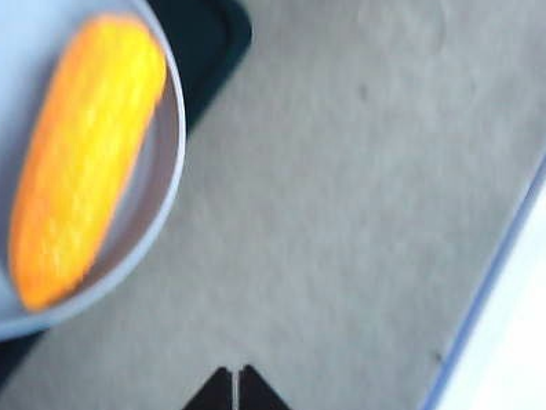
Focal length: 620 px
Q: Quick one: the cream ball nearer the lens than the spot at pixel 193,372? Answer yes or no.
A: not in this picture
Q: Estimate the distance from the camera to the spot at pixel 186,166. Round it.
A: roughly 0.35 m
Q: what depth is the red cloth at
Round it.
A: red cloth not found
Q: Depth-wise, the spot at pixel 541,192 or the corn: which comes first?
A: the corn
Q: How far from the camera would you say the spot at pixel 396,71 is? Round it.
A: roughly 0.41 m
